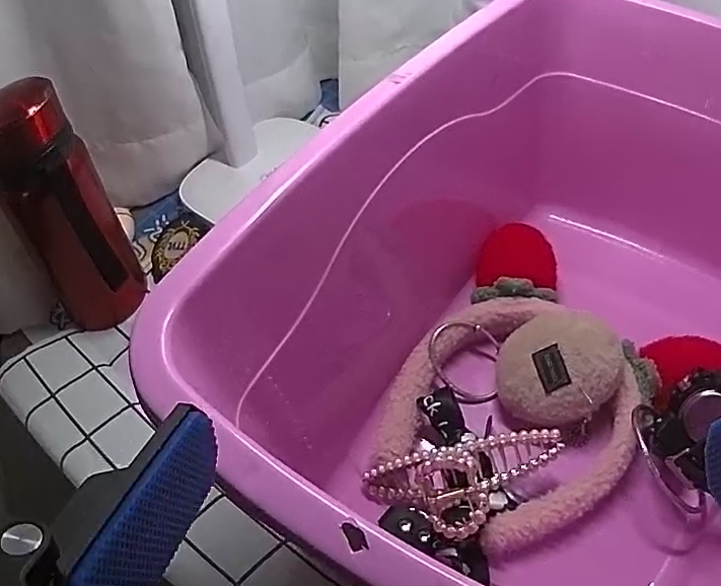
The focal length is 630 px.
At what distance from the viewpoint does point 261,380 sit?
277mm

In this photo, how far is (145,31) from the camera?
0.421m

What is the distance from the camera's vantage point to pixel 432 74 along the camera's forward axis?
303mm

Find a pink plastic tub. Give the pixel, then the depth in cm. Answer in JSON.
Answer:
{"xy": [664, 45], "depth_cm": 34.0}

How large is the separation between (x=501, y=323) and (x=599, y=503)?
0.131m

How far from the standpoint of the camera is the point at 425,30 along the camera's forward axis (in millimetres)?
523

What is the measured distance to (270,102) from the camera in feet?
1.852

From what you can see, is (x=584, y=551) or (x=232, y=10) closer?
(x=584, y=551)

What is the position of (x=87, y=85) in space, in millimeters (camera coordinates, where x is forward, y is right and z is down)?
(450, -226, -160)

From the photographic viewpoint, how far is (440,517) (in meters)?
0.310

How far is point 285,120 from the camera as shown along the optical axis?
57.8cm

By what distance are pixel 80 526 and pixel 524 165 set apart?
409 mm

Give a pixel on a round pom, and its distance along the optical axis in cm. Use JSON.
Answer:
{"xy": [552, 374], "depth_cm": 33.8}

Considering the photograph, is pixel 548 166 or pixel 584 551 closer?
pixel 584 551

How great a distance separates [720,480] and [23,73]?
51.7 centimetres

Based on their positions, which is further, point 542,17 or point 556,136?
point 556,136

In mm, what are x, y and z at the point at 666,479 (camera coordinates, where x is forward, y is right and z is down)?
(327, 177, 115)

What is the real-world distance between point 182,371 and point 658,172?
351 mm

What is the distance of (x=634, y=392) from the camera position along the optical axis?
0.340 m

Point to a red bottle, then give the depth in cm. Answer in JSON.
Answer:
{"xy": [55, 207], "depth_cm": 37.7}
